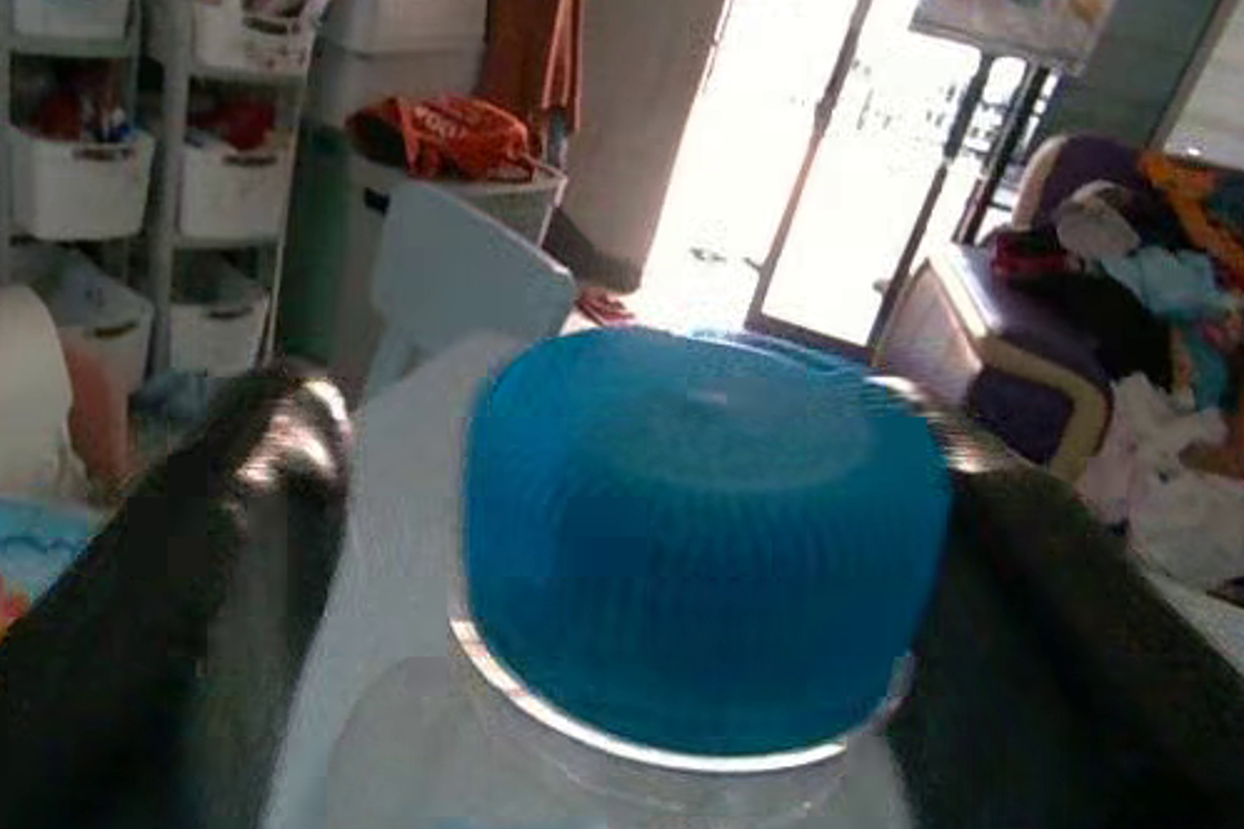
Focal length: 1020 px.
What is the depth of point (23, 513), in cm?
90.8
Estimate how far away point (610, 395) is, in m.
0.082
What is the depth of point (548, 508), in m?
0.082
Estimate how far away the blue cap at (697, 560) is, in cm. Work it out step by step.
Actual span: about 3.3 cm
Opposite edges: (675, 750), (724, 343)
Span in the image = sqrt((724 - 675)^2 + (750 - 343)^2) = 410 px
Depth = focal length * actual span / span in the image = 1020 * 3.3 / 410 = 8.2 cm
